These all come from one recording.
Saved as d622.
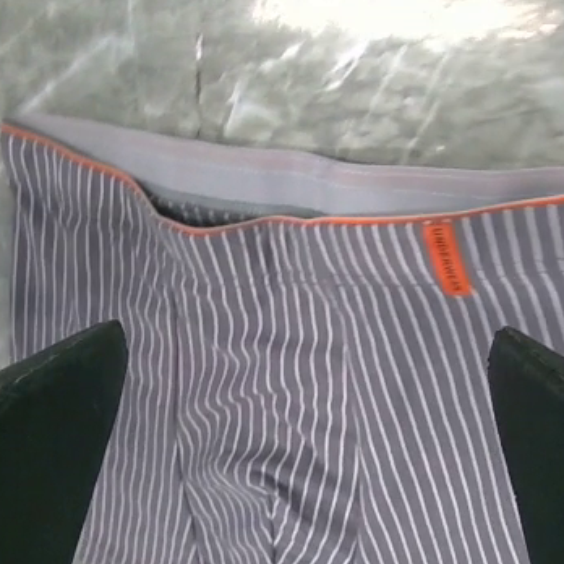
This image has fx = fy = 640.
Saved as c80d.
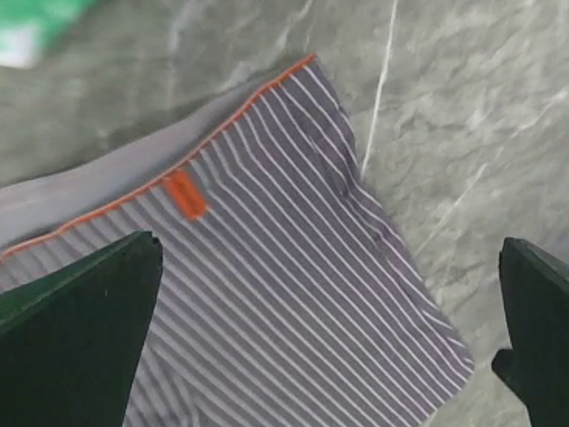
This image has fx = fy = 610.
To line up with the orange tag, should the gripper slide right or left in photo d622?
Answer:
right
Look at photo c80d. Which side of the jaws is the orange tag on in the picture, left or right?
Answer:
left
